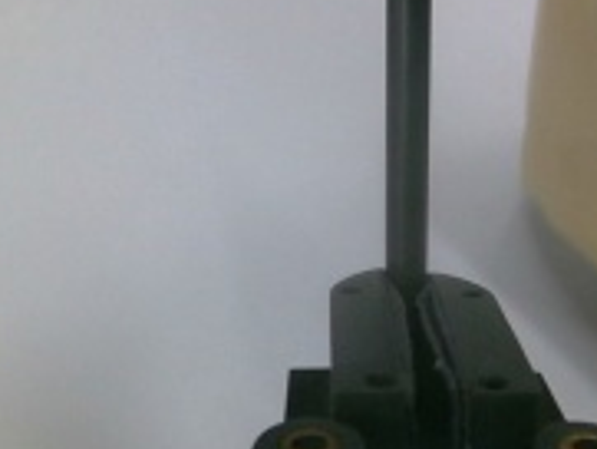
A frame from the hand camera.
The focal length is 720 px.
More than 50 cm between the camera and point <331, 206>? no
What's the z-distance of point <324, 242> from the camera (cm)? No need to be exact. I'd say 23 cm.
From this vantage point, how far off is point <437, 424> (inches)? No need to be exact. 3 in, roughly.
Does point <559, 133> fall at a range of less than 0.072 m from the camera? no
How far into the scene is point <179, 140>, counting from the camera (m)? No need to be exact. 0.26 m, roughly.
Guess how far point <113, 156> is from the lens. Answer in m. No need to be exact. Around 0.26 m.
